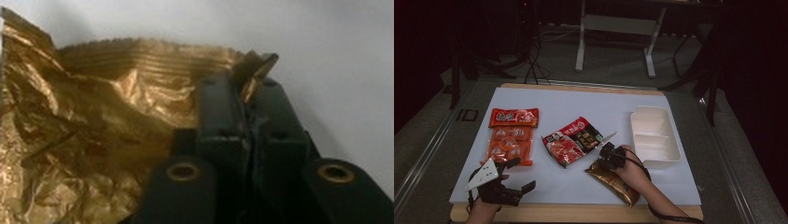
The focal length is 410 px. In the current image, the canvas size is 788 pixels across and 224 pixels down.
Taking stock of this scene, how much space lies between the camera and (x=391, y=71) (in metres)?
0.114

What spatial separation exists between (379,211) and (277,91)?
3.4cm

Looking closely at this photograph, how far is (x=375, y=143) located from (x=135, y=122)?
0.065 meters

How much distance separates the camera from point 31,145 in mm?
90

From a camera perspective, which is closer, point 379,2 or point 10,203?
point 10,203

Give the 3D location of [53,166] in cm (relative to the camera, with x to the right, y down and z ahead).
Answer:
(-3.1, 1.2, 9.1)

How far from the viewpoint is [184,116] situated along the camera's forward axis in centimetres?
9.5

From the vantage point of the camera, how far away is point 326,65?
11.5 centimetres

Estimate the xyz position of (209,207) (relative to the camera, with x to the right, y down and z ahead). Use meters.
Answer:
(0.002, 0.015, 0.064)

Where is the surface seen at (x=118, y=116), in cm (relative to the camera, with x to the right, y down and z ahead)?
(-1.8, 0.1, 9.4)

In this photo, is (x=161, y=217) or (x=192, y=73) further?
(x=192, y=73)

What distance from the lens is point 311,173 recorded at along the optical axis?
72mm

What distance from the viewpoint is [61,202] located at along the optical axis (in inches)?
3.54

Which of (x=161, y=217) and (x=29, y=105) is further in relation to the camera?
(x=29, y=105)

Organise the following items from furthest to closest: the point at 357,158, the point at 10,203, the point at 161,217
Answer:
the point at 357,158 → the point at 10,203 → the point at 161,217

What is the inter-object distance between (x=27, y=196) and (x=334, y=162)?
2.51 inches

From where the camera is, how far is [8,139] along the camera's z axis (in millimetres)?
90

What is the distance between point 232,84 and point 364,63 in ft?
0.149

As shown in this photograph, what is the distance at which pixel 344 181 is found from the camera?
7.0 cm

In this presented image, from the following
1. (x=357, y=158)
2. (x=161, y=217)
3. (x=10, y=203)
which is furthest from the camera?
(x=357, y=158)

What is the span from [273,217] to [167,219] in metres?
0.026

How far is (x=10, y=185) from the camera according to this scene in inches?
3.54
